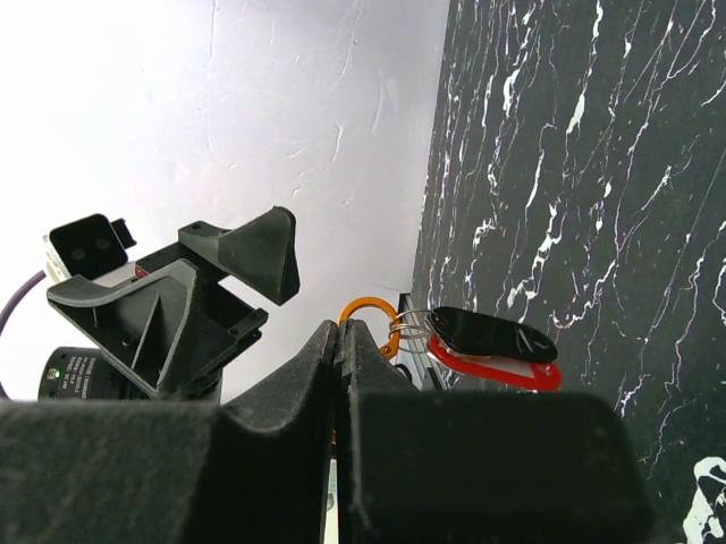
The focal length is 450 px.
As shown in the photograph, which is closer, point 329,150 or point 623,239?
point 623,239

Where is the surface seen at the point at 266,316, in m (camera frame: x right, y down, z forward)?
(-0.071, 0.029, 0.325)

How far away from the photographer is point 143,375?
247 mm

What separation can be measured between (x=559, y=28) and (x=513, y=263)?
0.189 m

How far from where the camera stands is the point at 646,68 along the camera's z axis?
247 mm

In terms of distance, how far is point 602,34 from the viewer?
28.4 cm

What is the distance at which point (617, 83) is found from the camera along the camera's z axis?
10.61 inches

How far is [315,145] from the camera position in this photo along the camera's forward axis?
70.0 centimetres

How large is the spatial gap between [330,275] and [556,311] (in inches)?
19.99

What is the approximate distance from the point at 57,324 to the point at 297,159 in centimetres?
50.9

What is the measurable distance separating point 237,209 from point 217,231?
0.415 m

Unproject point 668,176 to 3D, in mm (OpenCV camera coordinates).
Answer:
(158, -52, 229)

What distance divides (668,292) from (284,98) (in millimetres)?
589

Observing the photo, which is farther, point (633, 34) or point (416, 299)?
point (416, 299)

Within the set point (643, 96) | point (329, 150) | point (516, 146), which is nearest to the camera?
point (643, 96)

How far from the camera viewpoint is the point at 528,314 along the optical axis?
370 mm

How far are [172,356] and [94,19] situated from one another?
1.975 feet

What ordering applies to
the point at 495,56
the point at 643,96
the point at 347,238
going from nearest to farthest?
the point at 643,96
the point at 495,56
the point at 347,238

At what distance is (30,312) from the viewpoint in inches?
29.57

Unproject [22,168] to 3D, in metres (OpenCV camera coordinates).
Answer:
(-0.518, -0.164, 0.669)

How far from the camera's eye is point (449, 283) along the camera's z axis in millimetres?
577

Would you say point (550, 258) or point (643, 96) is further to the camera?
point (550, 258)

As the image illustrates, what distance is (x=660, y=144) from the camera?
0.235 m
